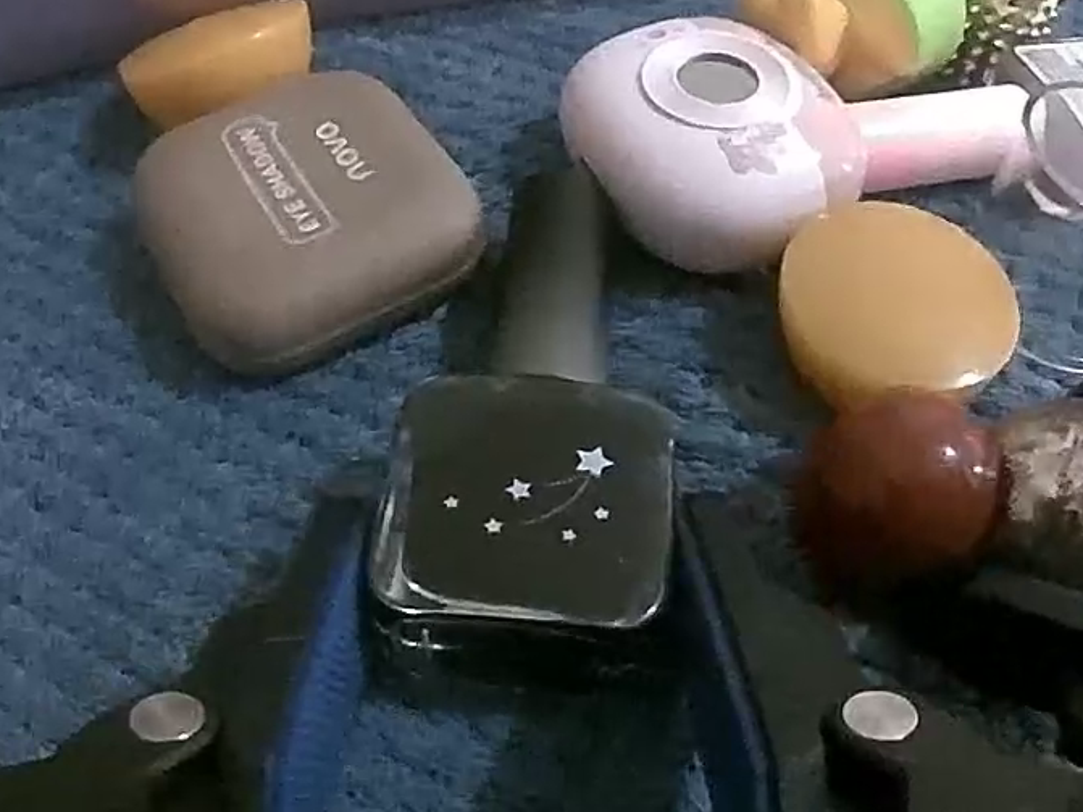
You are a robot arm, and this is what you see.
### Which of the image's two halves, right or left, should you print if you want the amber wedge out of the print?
right

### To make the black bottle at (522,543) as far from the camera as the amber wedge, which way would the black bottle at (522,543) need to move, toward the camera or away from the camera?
away from the camera

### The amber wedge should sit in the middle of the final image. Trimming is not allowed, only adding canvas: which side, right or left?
left

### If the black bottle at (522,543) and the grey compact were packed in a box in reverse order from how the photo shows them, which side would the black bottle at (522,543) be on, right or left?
left

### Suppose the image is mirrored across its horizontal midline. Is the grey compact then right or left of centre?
left

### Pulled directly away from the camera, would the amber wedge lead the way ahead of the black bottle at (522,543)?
yes

